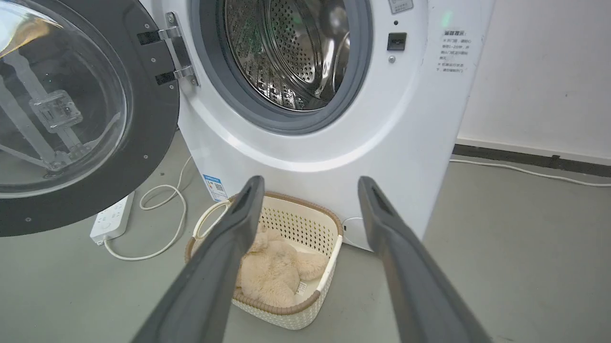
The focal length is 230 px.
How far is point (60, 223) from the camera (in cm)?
43.6
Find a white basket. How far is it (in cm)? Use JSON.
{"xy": [308, 225], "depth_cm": 56.8}
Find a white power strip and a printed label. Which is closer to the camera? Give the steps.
White power strip: at (109, 227), depth ≈ 72.1 cm
Printed label: at (455, 51), depth ≈ 26.7 cm
Compare the depths: 26.7 < 72.1
Closer to the camera: printed label
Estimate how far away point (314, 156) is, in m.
0.477
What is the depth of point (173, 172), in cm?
99.4
